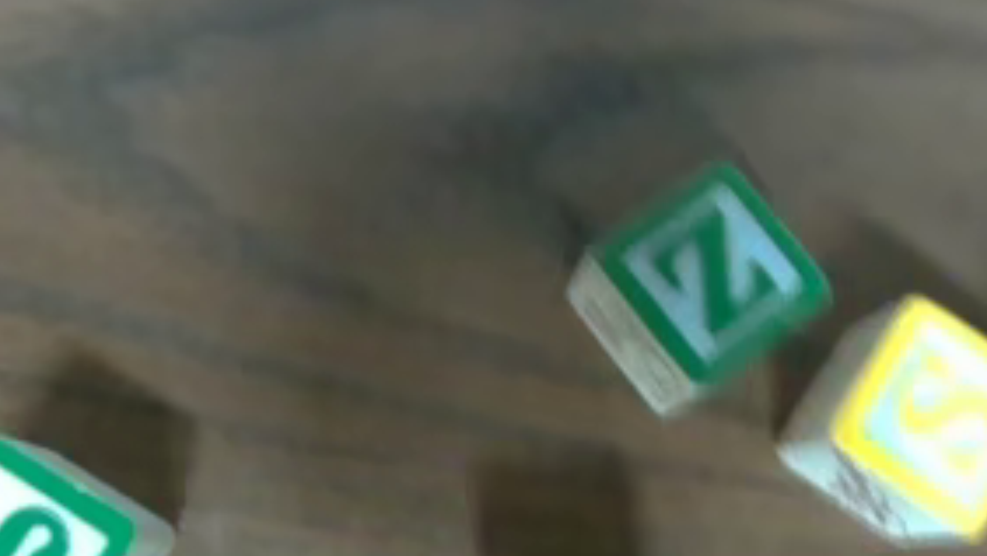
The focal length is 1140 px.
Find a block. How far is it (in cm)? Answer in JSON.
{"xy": [694, 288], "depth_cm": 19.0}
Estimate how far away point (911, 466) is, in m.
0.187
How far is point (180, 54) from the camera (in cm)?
22.3
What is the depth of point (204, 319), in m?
0.215
